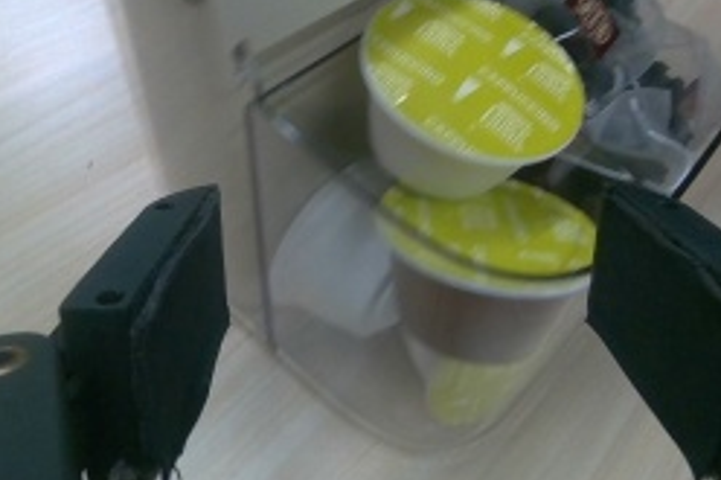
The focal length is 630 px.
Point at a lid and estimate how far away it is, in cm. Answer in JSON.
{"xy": [469, 74], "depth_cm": 15.2}
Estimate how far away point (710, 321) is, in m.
0.071
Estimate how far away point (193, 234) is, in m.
0.080
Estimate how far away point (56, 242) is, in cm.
24.8
